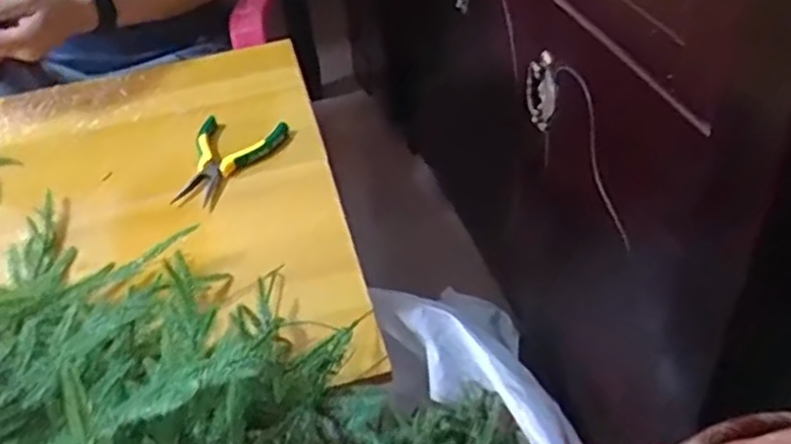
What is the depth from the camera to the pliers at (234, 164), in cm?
81.2
